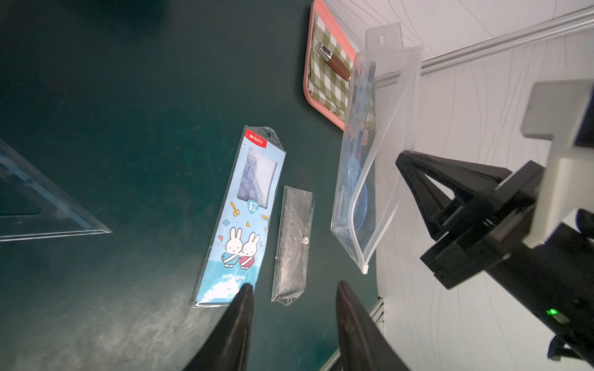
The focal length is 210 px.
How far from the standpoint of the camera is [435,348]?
63.3 cm

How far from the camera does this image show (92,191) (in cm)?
17.4

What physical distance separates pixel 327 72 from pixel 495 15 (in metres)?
0.42

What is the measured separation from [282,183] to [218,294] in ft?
0.57

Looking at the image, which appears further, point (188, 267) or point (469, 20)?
point (469, 20)

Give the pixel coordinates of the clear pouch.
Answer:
(382, 161)

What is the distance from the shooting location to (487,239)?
0.14 m

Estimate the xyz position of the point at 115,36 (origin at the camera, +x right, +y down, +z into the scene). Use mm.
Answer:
(-162, -122, 188)

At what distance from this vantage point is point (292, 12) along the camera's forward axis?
38.4 cm

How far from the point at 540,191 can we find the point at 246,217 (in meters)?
0.27

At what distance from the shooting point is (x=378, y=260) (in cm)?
74.5

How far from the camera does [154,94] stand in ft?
0.69

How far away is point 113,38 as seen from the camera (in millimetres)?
187

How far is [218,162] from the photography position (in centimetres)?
26.4

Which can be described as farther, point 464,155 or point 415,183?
point 464,155

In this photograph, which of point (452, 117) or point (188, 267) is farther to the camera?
point (452, 117)

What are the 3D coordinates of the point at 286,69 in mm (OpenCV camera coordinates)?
(-13, -181, 366)

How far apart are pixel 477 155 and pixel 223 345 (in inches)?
30.10
